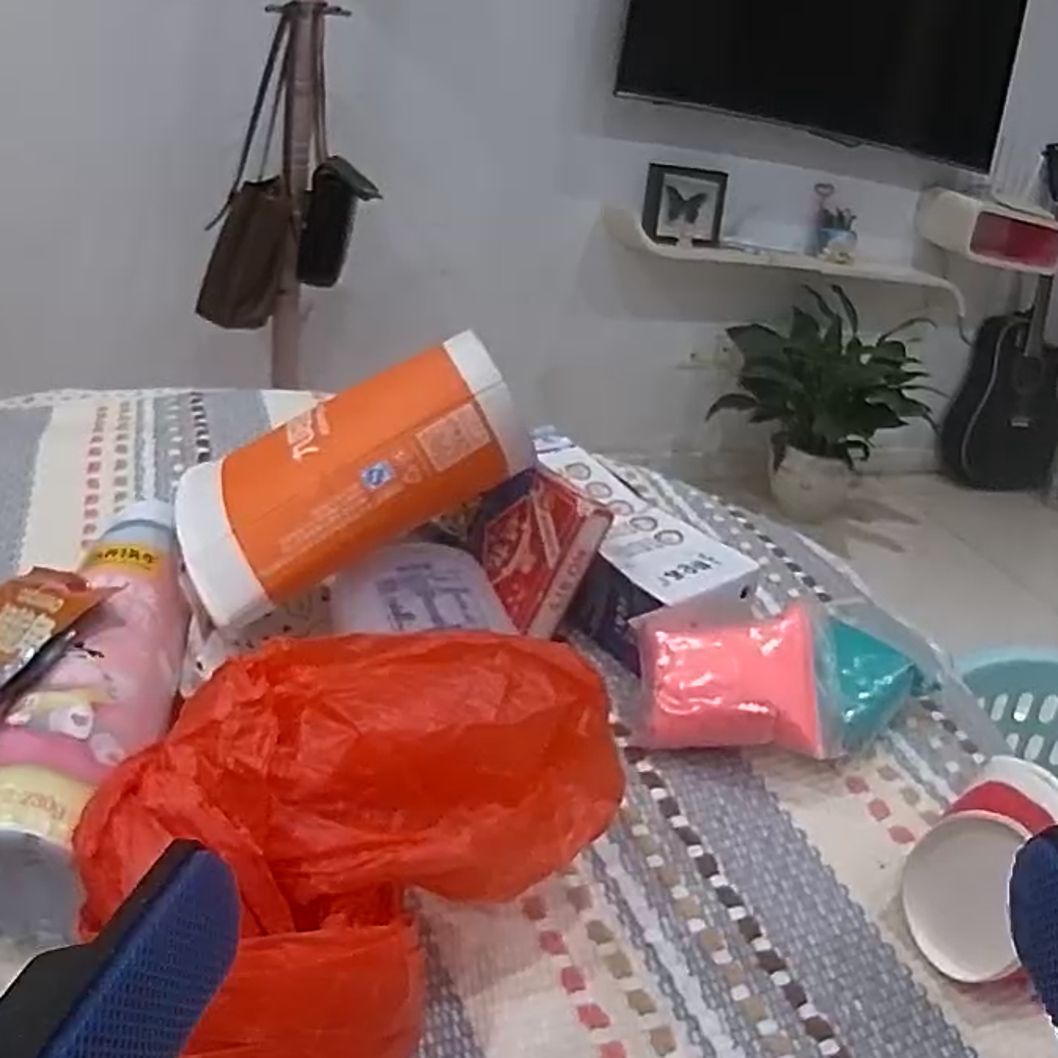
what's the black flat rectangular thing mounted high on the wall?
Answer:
It's a TV.
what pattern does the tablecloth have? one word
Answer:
Striped
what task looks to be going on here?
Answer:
The gripper seems to be sorting or picking items from a cluttered table.
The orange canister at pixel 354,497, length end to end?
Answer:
It's 4.6 inches long.
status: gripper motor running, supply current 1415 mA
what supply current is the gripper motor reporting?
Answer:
1415 mA
